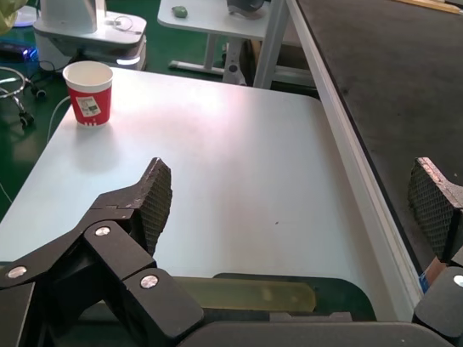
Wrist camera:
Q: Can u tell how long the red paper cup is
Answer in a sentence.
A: Lengthwise, the red paper cup comes in at around 12.1 centimeters.
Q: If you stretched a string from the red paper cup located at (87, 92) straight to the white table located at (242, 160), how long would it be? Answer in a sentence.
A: Between the red paper cup and the white table, the distance is 31.0 centimeters.
